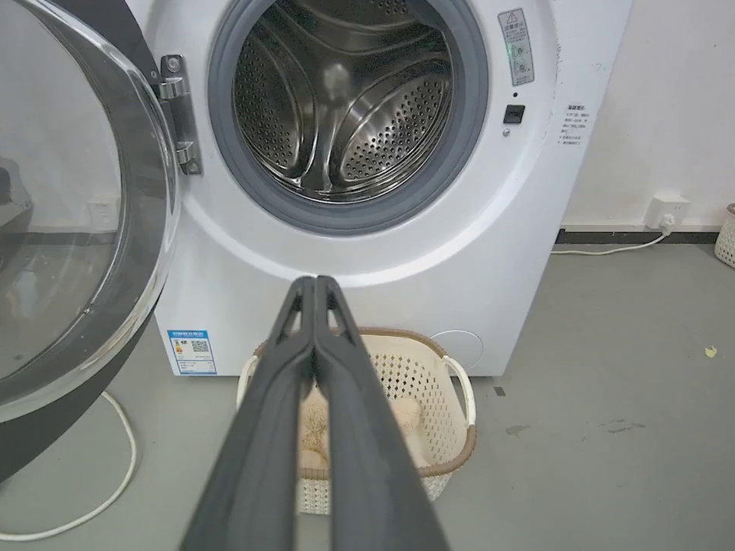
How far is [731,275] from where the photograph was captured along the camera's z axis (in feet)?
3.64

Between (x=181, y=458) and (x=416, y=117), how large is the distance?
74.5 centimetres

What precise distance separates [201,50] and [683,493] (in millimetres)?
898

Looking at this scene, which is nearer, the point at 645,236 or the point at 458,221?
the point at 458,221

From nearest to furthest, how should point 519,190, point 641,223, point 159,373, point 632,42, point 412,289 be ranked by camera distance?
point 519,190
point 412,289
point 159,373
point 632,42
point 641,223

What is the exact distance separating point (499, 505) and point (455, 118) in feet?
1.76

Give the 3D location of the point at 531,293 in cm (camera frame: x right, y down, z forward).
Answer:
(25.1, 2.8, 60.9)

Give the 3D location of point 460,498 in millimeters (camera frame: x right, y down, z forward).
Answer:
(133, 322, 560)

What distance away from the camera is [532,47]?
43.1 centimetres

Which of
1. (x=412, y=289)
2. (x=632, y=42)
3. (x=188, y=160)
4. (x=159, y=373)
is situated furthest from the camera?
(x=632, y=42)

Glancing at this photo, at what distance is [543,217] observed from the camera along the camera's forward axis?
21.06 inches

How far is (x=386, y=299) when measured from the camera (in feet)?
1.94

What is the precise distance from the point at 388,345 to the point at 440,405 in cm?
11.8

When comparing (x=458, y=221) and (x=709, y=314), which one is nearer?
(x=458, y=221)

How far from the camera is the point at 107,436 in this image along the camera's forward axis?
57.7 centimetres

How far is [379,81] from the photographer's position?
2.467 ft

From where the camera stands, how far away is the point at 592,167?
108.4cm

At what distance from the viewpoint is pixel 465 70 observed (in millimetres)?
438

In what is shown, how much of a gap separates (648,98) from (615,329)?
0.61m

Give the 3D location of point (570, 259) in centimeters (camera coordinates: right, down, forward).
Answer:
(58.5, -4.6, 114.6)

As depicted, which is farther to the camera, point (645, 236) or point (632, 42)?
point (645, 236)

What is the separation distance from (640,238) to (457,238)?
3.179ft

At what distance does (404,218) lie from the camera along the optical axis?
53.9 cm
